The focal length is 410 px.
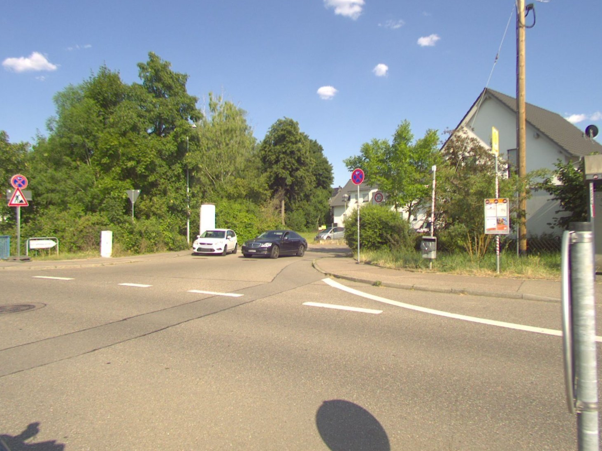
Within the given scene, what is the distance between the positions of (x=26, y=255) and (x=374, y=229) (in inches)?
638

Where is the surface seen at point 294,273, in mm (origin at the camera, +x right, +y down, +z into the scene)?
(-194, 1469, 13087)

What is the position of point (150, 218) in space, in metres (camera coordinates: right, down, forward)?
(-9.69, -0.42, 26.41)

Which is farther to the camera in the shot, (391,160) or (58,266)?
(391,160)

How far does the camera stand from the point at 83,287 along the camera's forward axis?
32.8 ft

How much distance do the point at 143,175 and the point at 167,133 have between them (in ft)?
17.9

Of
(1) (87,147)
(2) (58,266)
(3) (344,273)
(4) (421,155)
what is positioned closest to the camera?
(3) (344,273)

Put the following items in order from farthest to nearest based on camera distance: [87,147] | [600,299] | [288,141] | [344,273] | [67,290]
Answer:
[288,141]
[87,147]
[344,273]
[67,290]
[600,299]

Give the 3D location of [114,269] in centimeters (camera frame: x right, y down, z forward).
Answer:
(-670, 155, 1472)

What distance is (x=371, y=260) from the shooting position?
14.9 m

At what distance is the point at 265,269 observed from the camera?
14678mm

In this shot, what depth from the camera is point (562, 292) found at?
7597mm

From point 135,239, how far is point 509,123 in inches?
910

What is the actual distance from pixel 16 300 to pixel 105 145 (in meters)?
16.1

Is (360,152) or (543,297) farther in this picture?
(360,152)

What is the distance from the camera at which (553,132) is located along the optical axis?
25027 mm

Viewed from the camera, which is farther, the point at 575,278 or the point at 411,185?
the point at 411,185

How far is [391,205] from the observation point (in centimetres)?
2178

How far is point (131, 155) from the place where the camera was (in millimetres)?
22345

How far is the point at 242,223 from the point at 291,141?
34.1 m

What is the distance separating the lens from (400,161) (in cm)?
2243

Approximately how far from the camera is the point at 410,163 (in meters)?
22.5

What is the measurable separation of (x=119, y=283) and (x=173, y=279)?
53.9 inches
